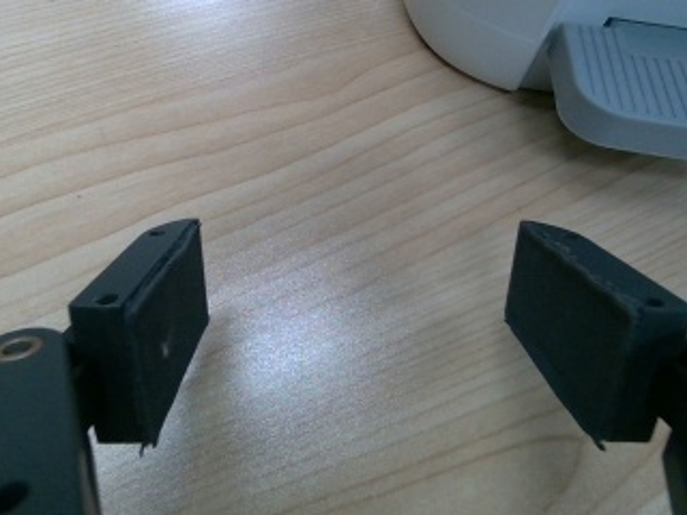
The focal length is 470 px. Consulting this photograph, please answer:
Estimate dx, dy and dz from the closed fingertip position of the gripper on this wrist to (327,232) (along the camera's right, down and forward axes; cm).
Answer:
(-0.6, -0.2, 2.1)

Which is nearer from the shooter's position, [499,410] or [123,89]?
[499,410]

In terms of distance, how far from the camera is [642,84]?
12.3cm

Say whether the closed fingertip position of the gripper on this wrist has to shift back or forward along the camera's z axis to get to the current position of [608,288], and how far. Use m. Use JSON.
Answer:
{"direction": "back", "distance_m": 0.035}

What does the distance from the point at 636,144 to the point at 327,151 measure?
0.08 meters

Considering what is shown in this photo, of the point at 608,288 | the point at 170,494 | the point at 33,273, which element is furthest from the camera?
the point at 33,273

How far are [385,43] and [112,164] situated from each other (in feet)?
0.34

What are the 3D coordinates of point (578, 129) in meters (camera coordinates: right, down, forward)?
(0.062, -0.034, 0.125)

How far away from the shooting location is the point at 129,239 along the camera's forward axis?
12.4 cm

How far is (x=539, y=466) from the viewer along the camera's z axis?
0.10m

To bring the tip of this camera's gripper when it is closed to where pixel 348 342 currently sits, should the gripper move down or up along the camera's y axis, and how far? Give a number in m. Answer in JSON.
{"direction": "down", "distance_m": 0.025}

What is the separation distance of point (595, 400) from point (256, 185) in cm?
9.9

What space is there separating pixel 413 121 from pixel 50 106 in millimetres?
116

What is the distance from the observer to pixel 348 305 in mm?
119

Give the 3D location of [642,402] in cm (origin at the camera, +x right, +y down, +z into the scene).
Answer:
(4.5, 2.2, 7.2)

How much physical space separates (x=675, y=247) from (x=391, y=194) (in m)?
0.08

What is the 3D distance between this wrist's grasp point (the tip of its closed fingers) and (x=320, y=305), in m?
0.02

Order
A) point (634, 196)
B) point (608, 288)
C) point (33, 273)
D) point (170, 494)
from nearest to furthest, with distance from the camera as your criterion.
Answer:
point (608, 288)
point (170, 494)
point (33, 273)
point (634, 196)

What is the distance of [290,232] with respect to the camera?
12.8 cm

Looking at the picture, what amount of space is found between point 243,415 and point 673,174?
0.479ft

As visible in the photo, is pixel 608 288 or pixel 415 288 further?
pixel 415 288

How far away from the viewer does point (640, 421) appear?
0.07 metres

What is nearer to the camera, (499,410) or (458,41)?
(499,410)

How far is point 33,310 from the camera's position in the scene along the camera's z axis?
113 millimetres

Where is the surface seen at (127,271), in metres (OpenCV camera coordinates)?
(-0.035, 0.002, 0.074)

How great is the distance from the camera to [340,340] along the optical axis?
0.12m

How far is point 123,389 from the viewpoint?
2.68 inches
